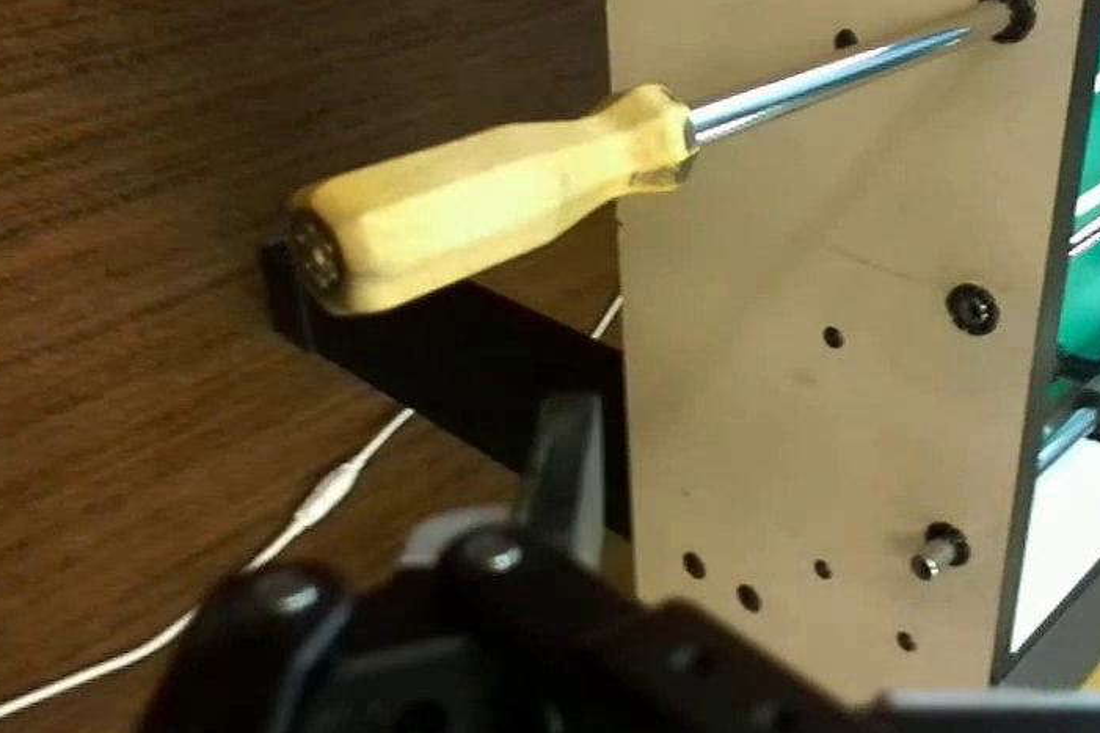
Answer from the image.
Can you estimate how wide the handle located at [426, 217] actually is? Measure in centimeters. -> 3.5 centimeters.
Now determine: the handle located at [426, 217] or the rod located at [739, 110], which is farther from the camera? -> The rod.
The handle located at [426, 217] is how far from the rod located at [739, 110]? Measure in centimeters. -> 13.3 centimeters.
